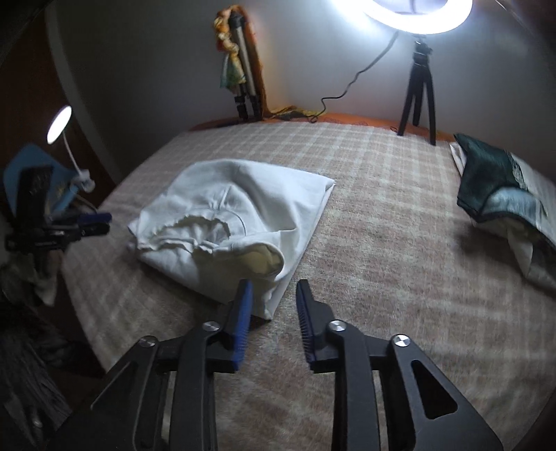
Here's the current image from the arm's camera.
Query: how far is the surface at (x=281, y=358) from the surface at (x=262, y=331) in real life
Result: 31mm
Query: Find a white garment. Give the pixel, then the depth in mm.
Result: (x=243, y=222), 222mm
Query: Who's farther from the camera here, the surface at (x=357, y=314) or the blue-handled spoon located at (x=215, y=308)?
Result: no blue-handled spoon in view
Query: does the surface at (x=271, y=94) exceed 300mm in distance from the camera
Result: yes
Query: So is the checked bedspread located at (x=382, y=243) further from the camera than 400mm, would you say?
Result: no
